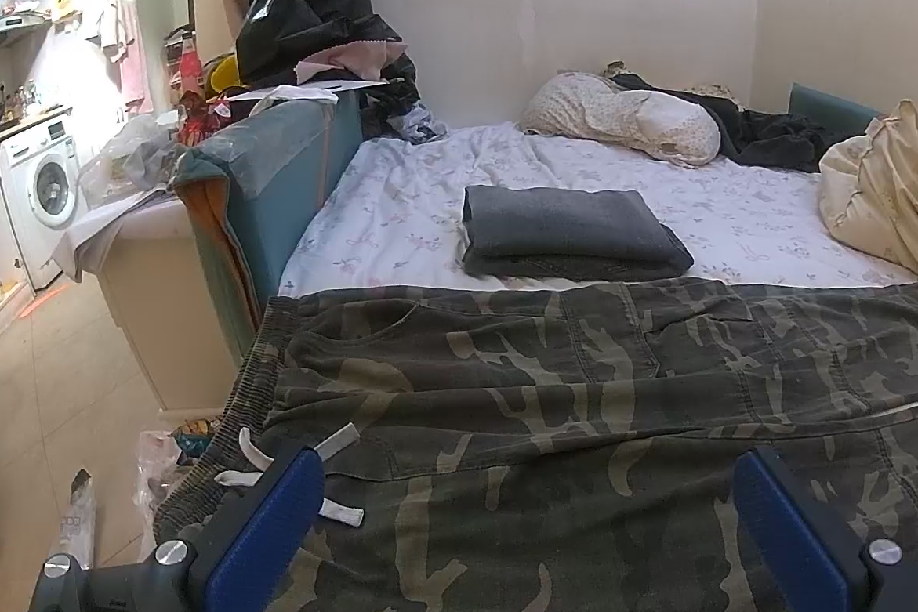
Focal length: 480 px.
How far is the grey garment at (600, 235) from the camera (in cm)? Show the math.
True size ≈ 27.7 cm
Edge pixels: (466, 230), (676, 238)
Apparent size = √((676 − 466)² + (238 − 230)²) = 210 px
Depth = focal length × true size ÷ apparent size = 480 × 27.7 ÷ 210 = 63.3 cm
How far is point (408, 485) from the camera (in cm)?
32.2
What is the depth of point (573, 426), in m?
0.381
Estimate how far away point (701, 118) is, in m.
1.179
